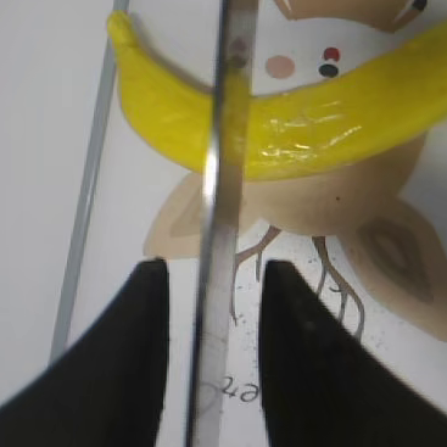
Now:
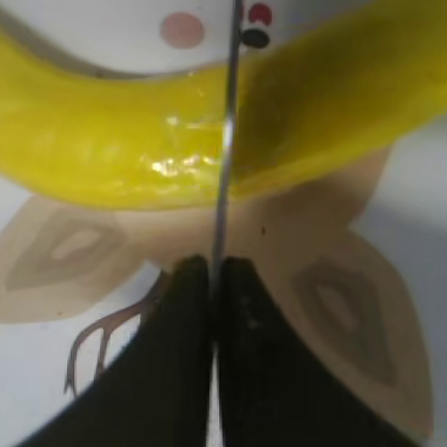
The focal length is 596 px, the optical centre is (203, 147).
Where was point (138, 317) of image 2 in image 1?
[255, 256]
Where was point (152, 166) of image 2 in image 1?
[262, 152]
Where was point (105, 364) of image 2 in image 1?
[233, 287]
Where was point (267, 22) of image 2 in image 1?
[336, 59]
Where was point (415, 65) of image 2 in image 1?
[425, 84]
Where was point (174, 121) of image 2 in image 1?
[276, 121]
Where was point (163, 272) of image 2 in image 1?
[272, 226]
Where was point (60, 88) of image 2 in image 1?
[206, 106]
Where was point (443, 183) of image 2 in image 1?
out of view
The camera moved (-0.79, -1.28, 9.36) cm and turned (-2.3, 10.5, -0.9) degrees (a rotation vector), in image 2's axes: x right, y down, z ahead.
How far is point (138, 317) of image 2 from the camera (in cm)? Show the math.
Match in image 1: (255, 256)
Lens distortion: small
With the camera's turn undone = (255, 256) rotated by (2.3, -10.5, 0.9) degrees = (144, 231)
Disparity in y = 231 − 317 = -86 px
Pixels from centre = 231 − 147 = 84 px
Depth = (focal length × move down − pixels from centre × move ahead) / disparity = (596 × (-1.28) − 84 × 9.36) / (-86) = (-762.88 − 786.24) / (-86) = -1549.12 / (-86) = 18.0 cm
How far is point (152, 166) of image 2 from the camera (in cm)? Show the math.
Match in image 1: (262, 152)
Lens distortion: small
With the camera's turn undone = (262, 152) rotated by (2.3, -10.5, 0.9) degrees = (153, 128)
Disparity in y = 128 − 166 = -38 px
Pixels from centre = 128 − 147 = -19 px
Depth = (focal length × move down − pixels from centre × move ahead) / disparity = (596 × (-1.28) − (-19) × 9.36) / (-38) = (-762.88 − (-177.84)) / (-38) = -585.04 / (-38) = 15.4 cm
